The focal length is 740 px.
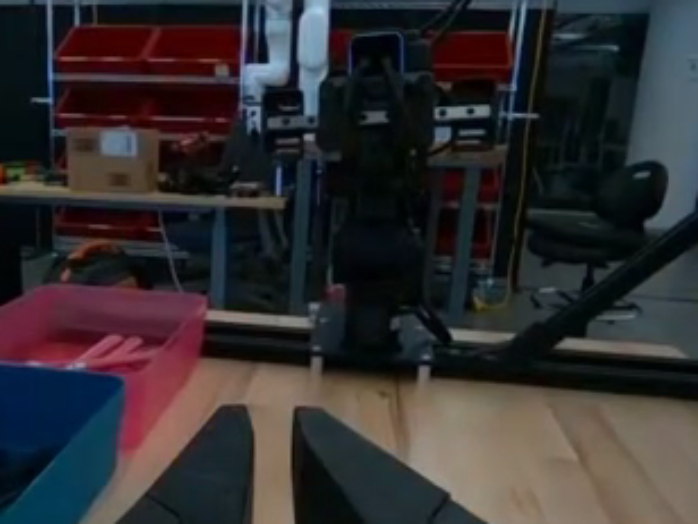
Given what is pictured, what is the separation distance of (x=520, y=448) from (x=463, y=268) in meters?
2.71

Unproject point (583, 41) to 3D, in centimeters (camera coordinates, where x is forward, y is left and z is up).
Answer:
(501.3, -142.7, 136.2)

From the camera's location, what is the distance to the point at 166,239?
3164mm

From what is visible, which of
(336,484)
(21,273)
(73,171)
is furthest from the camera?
(21,273)

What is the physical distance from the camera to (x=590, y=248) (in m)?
3.28

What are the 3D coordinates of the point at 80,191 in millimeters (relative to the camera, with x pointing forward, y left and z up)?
(2727, 1033, 275)

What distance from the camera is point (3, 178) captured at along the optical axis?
2.97 meters

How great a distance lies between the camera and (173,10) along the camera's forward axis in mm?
4588

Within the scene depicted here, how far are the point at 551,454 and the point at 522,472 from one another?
4.9 centimetres

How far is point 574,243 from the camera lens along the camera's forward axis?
3307 mm

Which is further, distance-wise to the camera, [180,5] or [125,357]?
[180,5]

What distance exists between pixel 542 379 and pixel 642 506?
0.771 ft

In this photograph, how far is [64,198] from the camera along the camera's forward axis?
8.769ft

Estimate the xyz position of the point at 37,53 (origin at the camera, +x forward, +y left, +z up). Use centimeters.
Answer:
(429.9, 188.9, 127.6)

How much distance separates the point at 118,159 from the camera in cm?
271.2

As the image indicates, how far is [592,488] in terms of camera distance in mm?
556

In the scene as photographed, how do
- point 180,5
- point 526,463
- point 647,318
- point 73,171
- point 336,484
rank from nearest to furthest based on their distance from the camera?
1. point 336,484
2. point 526,463
3. point 73,171
4. point 647,318
5. point 180,5

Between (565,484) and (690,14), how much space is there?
5.08 m

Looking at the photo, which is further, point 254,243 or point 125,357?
point 254,243

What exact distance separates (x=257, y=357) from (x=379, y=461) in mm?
695

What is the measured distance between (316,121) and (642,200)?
2.98 metres

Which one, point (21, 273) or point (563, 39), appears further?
point (563, 39)

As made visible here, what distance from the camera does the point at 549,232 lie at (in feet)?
11.07
